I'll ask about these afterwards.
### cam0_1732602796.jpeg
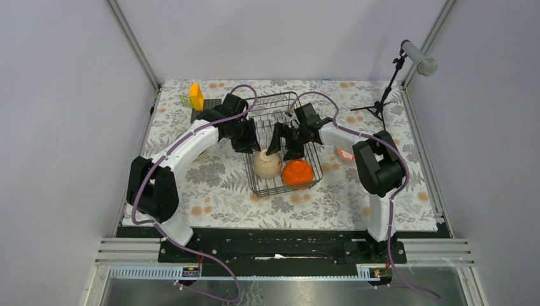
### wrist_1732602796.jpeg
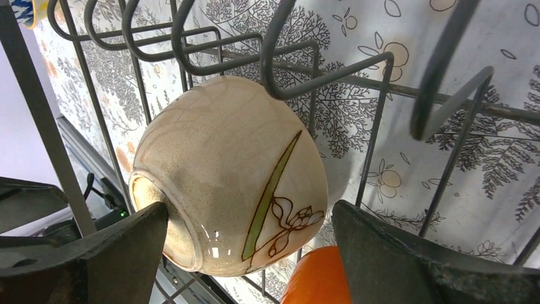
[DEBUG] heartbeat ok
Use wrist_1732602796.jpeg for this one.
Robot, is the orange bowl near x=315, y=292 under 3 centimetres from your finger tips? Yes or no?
no
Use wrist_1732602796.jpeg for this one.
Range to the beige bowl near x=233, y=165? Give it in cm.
12.4 centimetres
